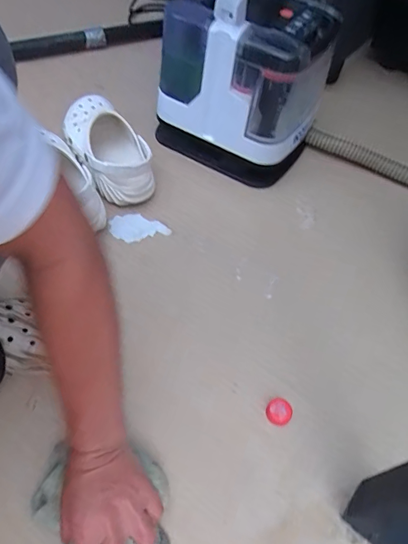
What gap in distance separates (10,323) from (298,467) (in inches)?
14.20

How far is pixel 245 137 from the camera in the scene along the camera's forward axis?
0.627 m

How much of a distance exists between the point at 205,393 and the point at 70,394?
0.656 ft

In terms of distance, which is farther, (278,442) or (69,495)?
(278,442)

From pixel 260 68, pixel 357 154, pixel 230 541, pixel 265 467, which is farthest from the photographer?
pixel 357 154

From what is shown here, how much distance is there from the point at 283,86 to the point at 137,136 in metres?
0.238

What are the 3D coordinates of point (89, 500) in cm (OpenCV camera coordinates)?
(-9.9, 19.9, 35.6)

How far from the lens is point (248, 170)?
2.195ft

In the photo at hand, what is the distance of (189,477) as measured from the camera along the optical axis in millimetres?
436

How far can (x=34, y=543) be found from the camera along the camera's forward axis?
0.399 metres

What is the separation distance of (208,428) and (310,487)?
12.5 centimetres

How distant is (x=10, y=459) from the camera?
44.4 centimetres

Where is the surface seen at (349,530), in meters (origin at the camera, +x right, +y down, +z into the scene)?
(0.149, 0.264, 0.417)

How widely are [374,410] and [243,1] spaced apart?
20.67 inches

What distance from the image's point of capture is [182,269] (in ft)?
1.948

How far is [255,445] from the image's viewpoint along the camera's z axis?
46.2cm

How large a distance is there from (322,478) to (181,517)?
0.515 feet

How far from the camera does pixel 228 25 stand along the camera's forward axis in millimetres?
531

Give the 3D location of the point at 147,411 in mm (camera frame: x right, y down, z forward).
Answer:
(-64, 159, 467)

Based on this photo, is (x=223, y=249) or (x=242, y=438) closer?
(x=242, y=438)

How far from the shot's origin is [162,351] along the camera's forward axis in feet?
1.669

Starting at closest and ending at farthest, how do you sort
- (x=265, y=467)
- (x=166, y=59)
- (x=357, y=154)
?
(x=265, y=467) → (x=166, y=59) → (x=357, y=154)

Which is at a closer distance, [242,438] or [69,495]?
[69,495]
